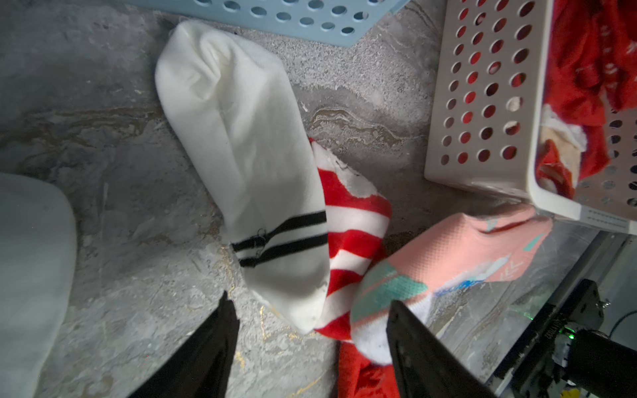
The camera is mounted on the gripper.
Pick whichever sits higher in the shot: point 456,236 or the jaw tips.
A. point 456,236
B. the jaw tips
A

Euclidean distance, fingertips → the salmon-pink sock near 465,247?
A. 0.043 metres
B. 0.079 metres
B

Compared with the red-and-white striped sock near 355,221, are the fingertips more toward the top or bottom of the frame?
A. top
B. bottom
B

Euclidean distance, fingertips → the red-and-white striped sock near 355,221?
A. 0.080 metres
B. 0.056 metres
B

